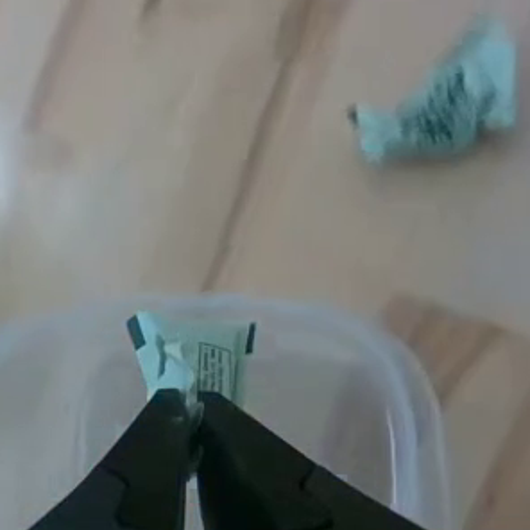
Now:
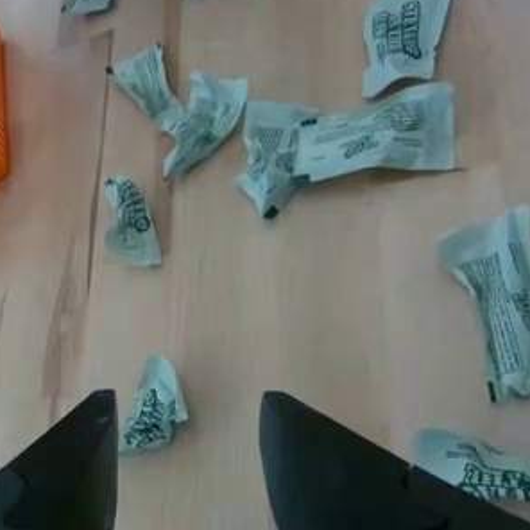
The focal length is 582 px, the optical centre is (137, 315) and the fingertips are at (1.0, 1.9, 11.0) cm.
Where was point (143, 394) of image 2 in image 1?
[440, 78]
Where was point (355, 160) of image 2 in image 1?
out of view
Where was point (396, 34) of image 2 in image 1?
out of view
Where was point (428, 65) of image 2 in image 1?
out of view
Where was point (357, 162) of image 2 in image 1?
out of view
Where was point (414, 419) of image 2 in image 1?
out of view
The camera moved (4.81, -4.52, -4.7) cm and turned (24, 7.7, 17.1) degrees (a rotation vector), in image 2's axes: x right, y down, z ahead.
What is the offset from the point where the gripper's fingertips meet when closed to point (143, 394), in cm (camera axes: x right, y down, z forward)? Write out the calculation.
Same point in image 1: (440, 78)
Lens distortion: small
With the camera's turn undone = (440, 78) rotated by (-24, -7.7, -17.1) degrees = (287, 280)
Shift in x = 287 - 143 = 144 px
Pixels from centre = 287 - 137 = 150 px
Depth = (focal length * move right - pixels from centre * move ahead) / shift = (582 * 4.81 - 150 * (-4.7)) / 144 = (2799.42 - (-705)) / 144 = 3504.42 / 144 = 24.3 cm
Right of the camera = (x - centre x) * depth / focal length = (143 - 137) * 24.3 / 582 = 0.3 cm
Down from the camera = (y - centre y) * depth / focal length = (394 - 315) * 24.3 / 582 = 3.3 cm
Offset = (right, down, depth) - fingertips = (0.3, 3.3, 24.3) - (1.0, 1.9, 11.0) = (-0.7, 1.4, 13.3) cm
Between the fingers? no
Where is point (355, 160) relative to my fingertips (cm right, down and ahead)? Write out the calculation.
Same point in image 1: out of view, so can't triangulate
Estimated depth ~ 22.3 cm
Right of the camera = (x - centre x) * depth / focal length = (355 - 137) * 22.3 / 582 = 8.4 cm
Down from the camera = (y - centre y) * depth / focal length = (160 - 315) * 22.3 / 582 = -5.9 cm
Offset = (right, down, depth) - fingertips = (8.4, -5.9, 22.3) - (1.0, 1.9, 11.0) = (7.4, -7.8, 11.3) cm
Between the fingers? no
